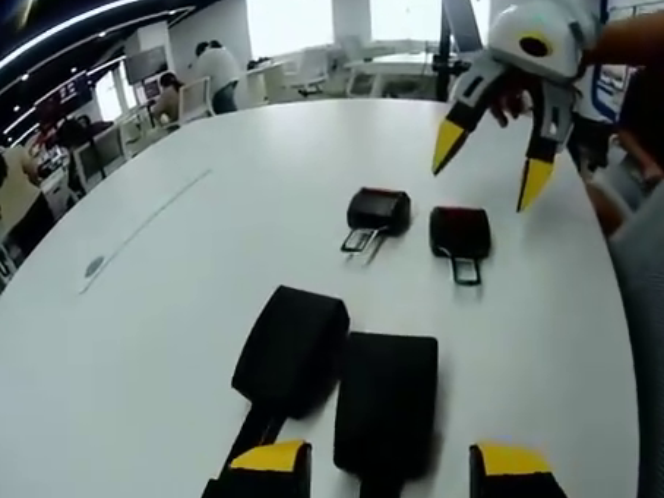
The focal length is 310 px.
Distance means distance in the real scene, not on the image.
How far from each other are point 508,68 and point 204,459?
1.241 ft

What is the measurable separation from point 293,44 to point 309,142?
14.730ft

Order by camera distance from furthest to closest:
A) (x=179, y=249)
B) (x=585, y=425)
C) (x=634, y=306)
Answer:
(x=179, y=249) → (x=634, y=306) → (x=585, y=425)

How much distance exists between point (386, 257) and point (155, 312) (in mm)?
224

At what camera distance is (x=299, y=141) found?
527 mm

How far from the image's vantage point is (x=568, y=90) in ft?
0.616

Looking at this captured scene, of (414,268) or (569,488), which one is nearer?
(569,488)

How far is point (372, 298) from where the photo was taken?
23.0cm

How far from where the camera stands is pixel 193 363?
21.0cm

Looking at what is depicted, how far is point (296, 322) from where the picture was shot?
18.5 cm

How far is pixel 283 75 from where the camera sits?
342.9 cm

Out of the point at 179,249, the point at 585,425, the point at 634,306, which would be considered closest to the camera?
the point at 585,425

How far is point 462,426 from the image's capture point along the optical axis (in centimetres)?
14.3

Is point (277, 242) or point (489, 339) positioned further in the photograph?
point (277, 242)

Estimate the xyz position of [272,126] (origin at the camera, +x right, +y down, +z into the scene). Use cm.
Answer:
(-13.6, -26.9, 64.0)

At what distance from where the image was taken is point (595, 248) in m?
0.230

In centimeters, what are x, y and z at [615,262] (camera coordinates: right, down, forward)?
(28.3, 0.2, 21.8)

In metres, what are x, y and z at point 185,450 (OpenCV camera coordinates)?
(-0.105, 0.125, 0.158)

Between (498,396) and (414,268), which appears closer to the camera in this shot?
(498,396)

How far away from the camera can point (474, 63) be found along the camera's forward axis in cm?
22.5

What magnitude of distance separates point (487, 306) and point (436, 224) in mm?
83

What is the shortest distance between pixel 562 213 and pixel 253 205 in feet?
1.193

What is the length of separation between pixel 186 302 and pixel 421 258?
0.215 meters
